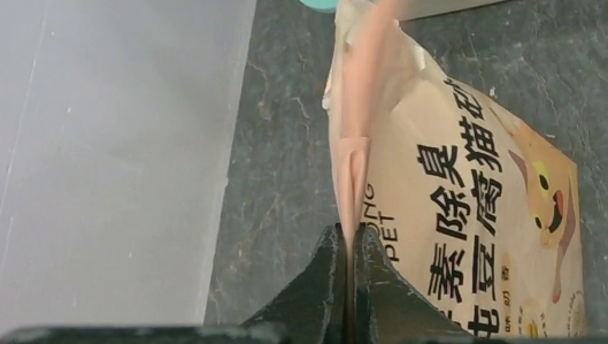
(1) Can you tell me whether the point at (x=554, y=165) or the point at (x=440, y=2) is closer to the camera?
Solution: point at (x=554, y=165)
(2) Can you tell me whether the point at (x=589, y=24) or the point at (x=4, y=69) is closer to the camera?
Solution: point at (x=589, y=24)
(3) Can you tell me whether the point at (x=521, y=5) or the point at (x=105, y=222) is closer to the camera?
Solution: point at (x=521, y=5)
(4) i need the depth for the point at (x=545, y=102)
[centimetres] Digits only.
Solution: 39.2
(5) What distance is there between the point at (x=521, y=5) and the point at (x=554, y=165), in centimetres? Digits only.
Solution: 19.5
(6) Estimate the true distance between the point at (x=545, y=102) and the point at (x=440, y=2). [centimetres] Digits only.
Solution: 13.9
